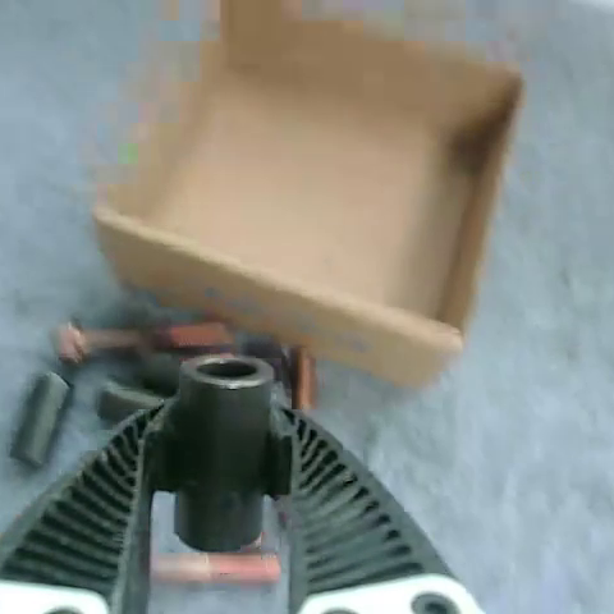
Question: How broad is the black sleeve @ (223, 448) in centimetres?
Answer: About 1.8 cm.

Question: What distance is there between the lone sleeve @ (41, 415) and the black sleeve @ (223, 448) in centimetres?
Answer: About 14.6 cm.

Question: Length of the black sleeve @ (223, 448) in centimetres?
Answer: About 3.8 cm.

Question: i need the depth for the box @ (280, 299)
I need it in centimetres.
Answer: About 23.1 cm.

